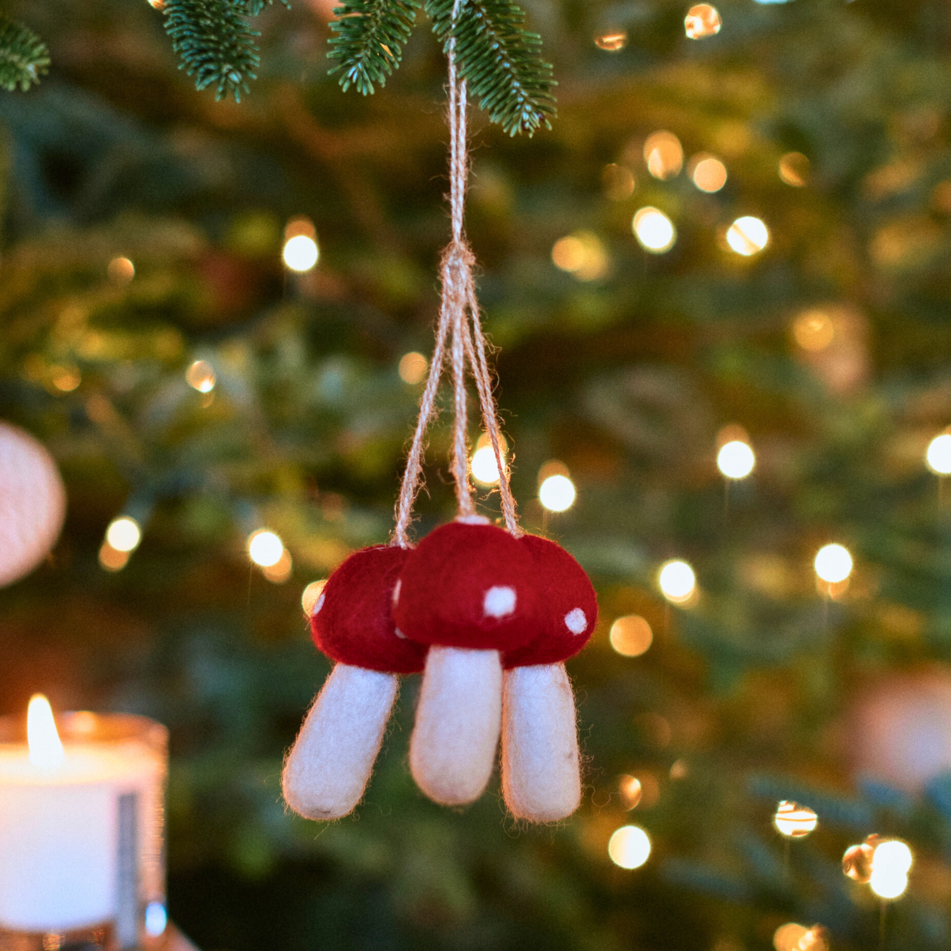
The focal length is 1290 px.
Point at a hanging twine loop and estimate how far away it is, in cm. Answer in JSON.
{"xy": [456, 338], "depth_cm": 28.6}
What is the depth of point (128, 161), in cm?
56.5
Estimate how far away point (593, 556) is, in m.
0.562
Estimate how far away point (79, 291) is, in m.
0.481
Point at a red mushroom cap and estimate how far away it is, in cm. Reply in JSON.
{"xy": [469, 589], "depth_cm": 26.9}
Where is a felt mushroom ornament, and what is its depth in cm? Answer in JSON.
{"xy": [351, 686], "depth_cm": 29.3}
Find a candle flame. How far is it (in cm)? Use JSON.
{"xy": [43, 734], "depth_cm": 44.7}
